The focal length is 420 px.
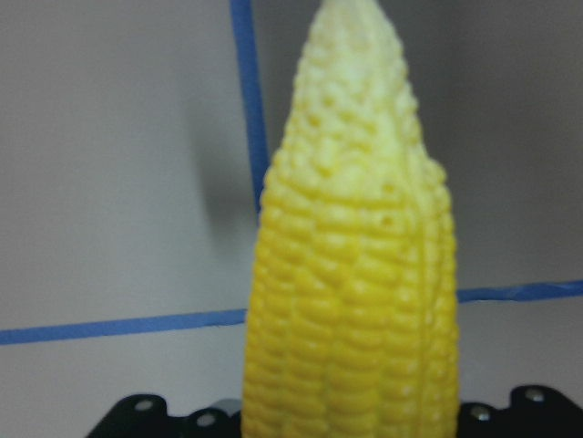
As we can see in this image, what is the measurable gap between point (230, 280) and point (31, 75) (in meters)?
0.147

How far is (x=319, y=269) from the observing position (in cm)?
8.9

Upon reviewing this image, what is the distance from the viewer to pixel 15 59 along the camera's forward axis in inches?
8.28

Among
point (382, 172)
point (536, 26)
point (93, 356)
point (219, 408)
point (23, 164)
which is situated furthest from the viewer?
point (93, 356)

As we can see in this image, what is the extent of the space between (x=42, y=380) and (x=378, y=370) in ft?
0.829

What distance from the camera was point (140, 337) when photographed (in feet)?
0.826

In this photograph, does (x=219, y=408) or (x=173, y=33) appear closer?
(x=219, y=408)

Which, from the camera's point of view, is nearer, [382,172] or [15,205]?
[382,172]

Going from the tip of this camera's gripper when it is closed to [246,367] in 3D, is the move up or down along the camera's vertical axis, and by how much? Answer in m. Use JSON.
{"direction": "up", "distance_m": 0.022}

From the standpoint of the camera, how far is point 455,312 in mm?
101

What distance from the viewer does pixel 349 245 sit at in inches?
3.43

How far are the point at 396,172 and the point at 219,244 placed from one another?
0.162 meters

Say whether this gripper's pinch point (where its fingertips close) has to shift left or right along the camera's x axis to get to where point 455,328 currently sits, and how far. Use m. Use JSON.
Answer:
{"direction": "right", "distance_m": 0.026}

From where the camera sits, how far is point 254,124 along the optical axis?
217 mm

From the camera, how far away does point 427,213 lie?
9.1 cm

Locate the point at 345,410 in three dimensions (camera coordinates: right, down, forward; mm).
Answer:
(11, 41, 92)

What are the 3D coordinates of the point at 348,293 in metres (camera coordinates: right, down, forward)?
(0.011, 0.015, 0.088)

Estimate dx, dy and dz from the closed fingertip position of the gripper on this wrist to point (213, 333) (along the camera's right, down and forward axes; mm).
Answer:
(-60, 9, 90)

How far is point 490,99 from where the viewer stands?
211 millimetres

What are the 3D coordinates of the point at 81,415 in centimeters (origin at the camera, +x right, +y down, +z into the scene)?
(-13.5, 12.4, 26.7)

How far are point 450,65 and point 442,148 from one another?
4.0cm

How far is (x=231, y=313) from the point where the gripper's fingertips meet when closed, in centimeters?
9.9

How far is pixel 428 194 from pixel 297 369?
0.047m

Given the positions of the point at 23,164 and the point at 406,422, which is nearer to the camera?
the point at 406,422

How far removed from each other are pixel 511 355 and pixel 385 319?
203 millimetres

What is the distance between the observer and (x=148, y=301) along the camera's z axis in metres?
0.245

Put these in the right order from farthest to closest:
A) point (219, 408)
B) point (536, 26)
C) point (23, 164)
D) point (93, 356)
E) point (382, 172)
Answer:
point (93, 356), point (23, 164), point (536, 26), point (219, 408), point (382, 172)
